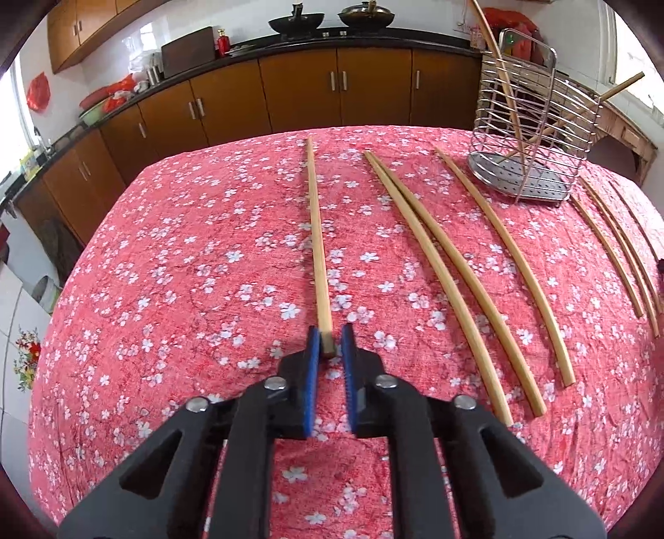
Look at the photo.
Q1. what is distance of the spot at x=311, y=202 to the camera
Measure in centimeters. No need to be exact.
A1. 20 centimeters.

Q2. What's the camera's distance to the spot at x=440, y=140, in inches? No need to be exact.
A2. 11 inches.

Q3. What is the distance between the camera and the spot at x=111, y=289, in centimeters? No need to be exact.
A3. 16 centimeters.

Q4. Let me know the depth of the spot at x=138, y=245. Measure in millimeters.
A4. 193 millimeters.

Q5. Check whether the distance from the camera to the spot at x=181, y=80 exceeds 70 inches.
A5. Nope.

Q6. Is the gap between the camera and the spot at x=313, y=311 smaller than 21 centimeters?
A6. Yep.

